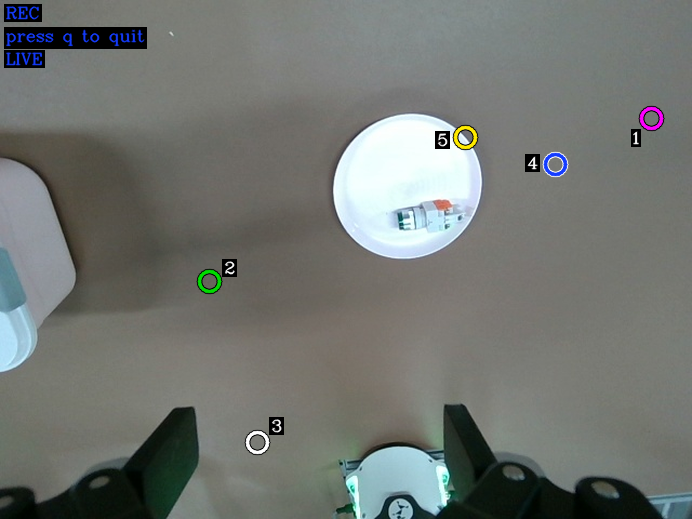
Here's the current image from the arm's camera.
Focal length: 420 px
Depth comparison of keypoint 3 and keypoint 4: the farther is keypoint 3.
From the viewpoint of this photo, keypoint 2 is 58.9cm away.
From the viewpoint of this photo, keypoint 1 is 50.3cm away.
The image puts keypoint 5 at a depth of 51.0cm.
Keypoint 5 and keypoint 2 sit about 39.2cm from each other.
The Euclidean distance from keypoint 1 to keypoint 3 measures 75.1cm.
